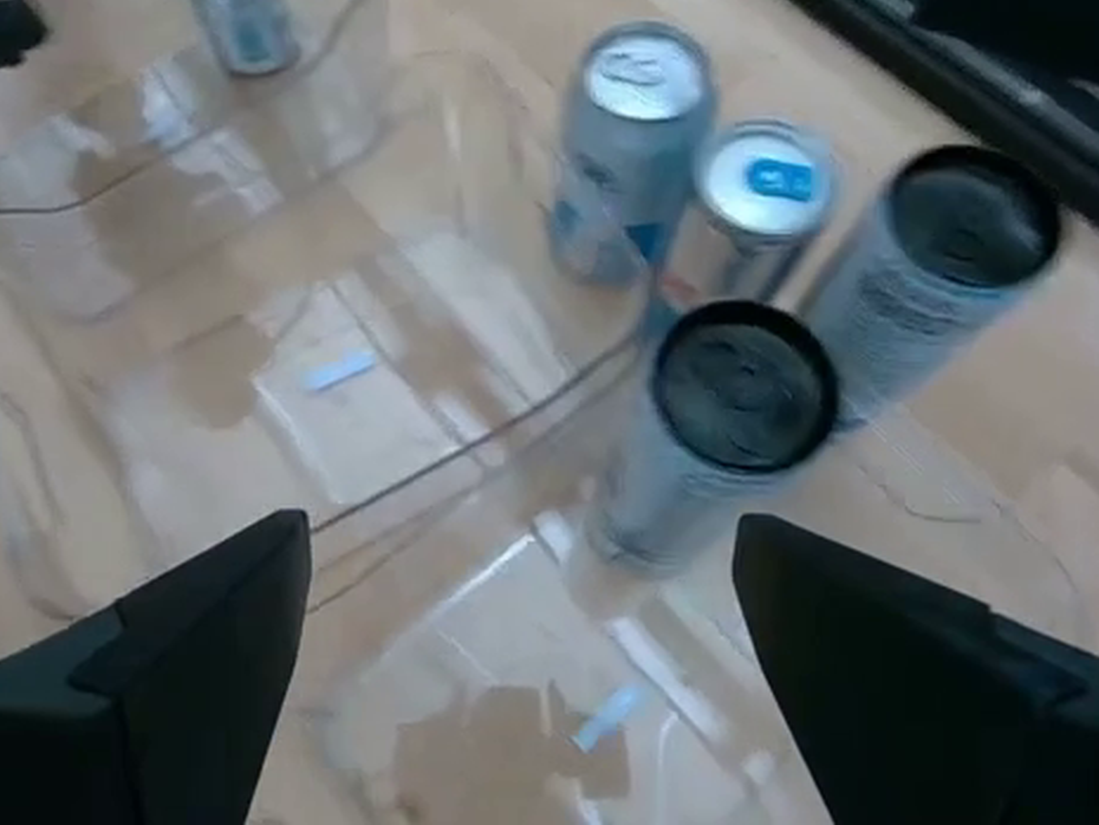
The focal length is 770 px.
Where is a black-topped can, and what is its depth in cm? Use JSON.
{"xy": [731, 421], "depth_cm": 21.7}
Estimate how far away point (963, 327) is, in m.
0.249
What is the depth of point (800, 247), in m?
0.276
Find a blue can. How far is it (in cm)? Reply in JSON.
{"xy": [644, 102], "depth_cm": 30.6}
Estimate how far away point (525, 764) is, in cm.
32.6
